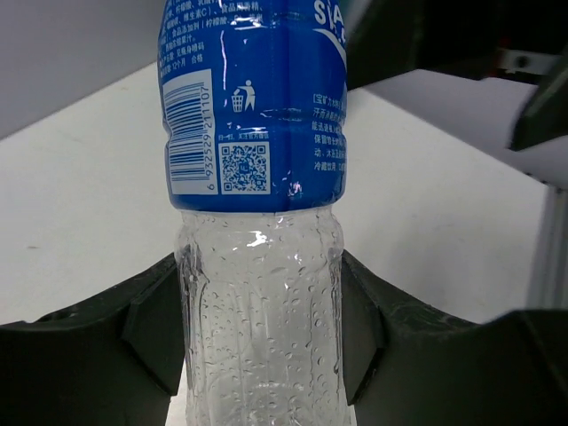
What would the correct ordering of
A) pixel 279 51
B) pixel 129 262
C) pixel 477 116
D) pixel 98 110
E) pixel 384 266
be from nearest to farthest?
pixel 279 51, pixel 129 262, pixel 384 266, pixel 98 110, pixel 477 116

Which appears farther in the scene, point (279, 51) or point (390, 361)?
point (279, 51)

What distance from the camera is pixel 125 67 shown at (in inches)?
22.75

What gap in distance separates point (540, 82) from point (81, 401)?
5.99 inches

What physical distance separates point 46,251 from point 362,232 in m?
0.389

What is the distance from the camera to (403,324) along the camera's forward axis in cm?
6.7

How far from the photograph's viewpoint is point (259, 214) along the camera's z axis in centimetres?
9.8

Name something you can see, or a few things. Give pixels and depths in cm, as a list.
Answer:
- bottle [257,177]: 9.3 cm

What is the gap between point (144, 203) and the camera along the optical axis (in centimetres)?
44.7

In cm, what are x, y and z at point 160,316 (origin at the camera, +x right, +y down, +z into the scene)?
(-3.3, 2.8, 9.8)

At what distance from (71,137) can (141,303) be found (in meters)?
0.496

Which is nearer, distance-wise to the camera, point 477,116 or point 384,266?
point 384,266

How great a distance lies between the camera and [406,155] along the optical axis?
59.2cm

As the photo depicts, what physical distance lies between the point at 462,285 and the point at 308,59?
457 mm

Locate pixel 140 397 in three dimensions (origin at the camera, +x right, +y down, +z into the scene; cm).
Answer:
(-3.4, 4.5, 8.5)

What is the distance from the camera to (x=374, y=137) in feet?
1.990

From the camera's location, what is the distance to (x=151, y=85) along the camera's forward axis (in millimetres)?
582

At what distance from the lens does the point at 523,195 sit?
23.13 inches
